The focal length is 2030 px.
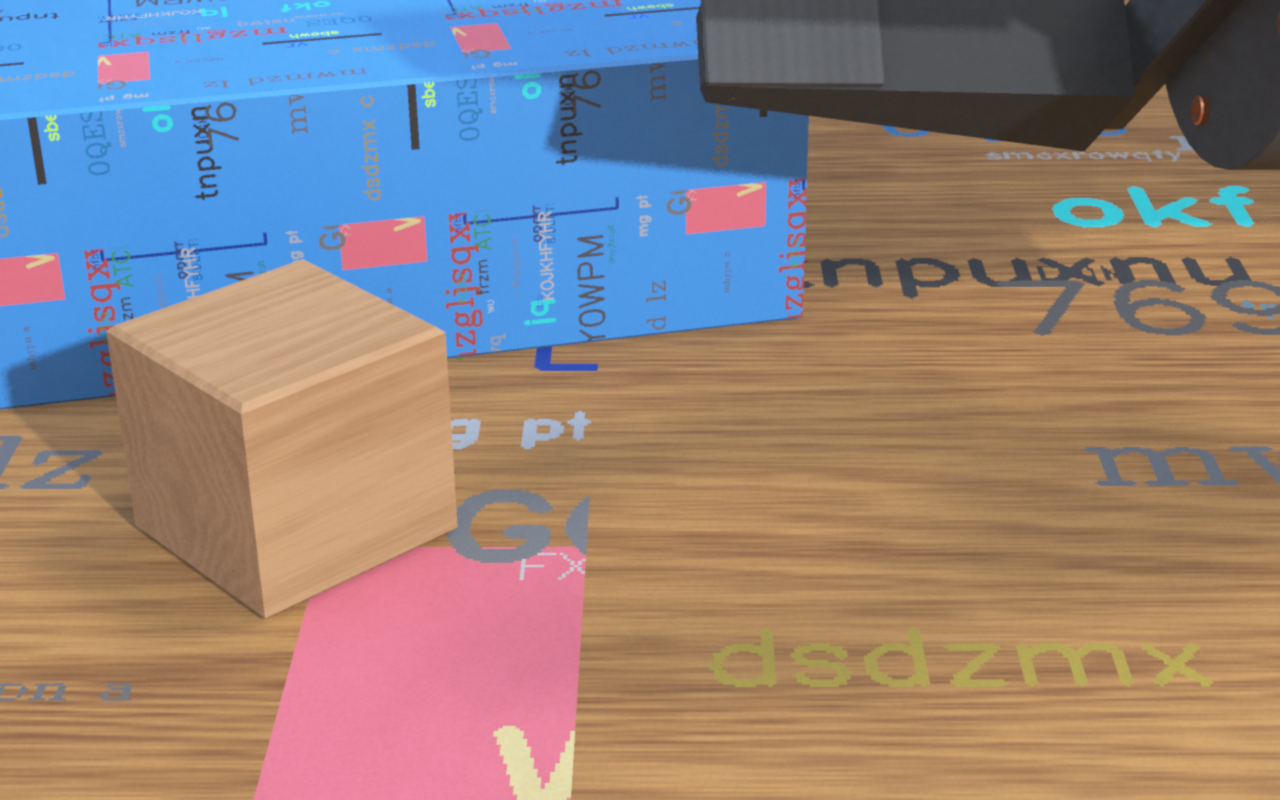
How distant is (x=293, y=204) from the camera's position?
0.39 meters

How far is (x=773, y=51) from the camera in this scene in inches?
13.51

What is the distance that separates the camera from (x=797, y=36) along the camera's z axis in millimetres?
344

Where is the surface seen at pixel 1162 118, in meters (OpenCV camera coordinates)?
(0.136, -0.073, 0.530)

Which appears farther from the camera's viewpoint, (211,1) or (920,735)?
(211,1)

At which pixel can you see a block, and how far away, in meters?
(285,432), 0.319 meters

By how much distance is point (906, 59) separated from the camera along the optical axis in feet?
1.14

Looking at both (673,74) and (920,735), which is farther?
(673,74)

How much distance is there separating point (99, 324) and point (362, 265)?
52 mm

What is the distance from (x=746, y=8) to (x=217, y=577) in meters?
0.13

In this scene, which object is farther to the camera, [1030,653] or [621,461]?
[621,461]

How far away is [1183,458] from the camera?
375mm

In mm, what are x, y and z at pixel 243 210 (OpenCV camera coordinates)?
(-76, -36, 387)

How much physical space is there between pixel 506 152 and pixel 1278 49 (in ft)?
0.49

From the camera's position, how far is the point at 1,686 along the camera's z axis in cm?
31.6

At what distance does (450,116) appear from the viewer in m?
0.39

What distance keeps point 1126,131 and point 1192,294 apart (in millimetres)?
97

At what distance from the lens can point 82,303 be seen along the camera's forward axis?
1.275 feet
